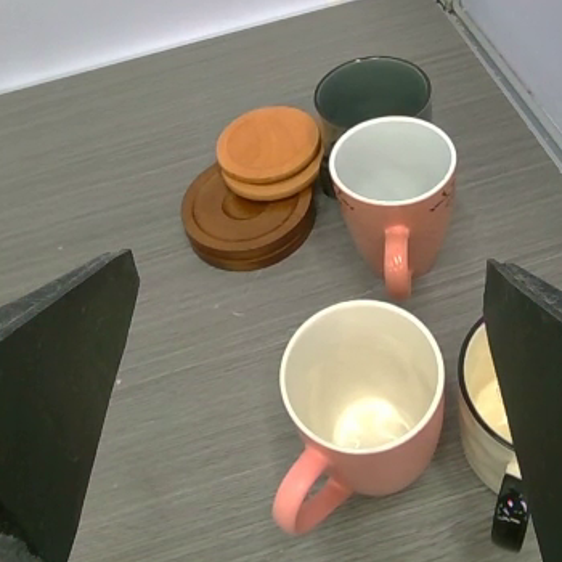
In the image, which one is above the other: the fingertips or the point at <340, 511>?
The fingertips appear above the point at <340, 511> in the image.

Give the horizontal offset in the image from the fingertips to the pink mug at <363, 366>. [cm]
To be in line with the pink mug at <363, 366>, the fingertips should slide 2.9 cm right.

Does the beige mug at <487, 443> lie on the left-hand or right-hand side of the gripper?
To grasp the beige mug at <487, 443>, the jaws have to slide right.

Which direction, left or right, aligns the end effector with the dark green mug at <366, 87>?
To bring the tool in line with the dark green mug at <366, 87>, nudge it right.

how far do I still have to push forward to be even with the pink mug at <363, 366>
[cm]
Only counting the approach direction, the pink mug at <363, 366> is forward of the fingertip plane by 7.7 cm.

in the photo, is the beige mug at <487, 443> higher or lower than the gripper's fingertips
The beige mug at <487, 443> is lower in the photo.

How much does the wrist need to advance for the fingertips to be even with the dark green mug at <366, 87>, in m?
The remaining forward travel before the fingers are even with the dark green mug at <366, 87> is 0.315 m.

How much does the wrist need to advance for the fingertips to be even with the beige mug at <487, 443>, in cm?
Moving straight along its axis, the tool tip reaches the level of the beige mug at <487, 443> after 2.6 cm.

